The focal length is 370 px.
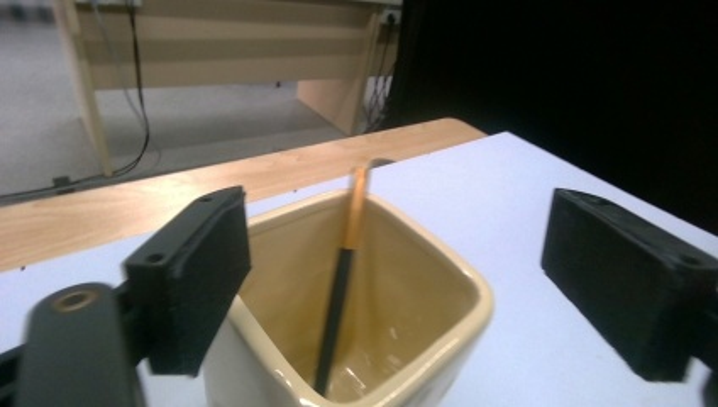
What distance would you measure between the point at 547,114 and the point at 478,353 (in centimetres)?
109.6

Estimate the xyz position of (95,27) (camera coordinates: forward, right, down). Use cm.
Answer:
(114.4, -82.6, -55.1)

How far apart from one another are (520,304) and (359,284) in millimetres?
166

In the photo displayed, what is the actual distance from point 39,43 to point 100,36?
5.962 feet

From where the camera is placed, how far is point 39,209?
0.991 feet

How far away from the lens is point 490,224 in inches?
14.55

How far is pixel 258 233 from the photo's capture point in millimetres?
141

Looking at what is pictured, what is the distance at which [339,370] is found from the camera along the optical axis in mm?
212

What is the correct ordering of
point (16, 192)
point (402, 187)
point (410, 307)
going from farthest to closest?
point (16, 192) → point (402, 187) → point (410, 307)

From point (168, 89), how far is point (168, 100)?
0.17m

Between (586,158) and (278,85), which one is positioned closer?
(586,158)

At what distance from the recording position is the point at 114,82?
1257 mm

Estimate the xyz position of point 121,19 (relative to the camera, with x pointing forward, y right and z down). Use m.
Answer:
(1.162, -0.759, -0.587)

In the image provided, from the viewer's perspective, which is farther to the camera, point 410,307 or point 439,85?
point 439,85

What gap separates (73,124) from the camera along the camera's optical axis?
1.68m

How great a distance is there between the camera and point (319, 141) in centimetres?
196.7

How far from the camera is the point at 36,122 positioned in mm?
1650

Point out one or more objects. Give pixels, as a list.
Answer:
- cream cup (439, 338)
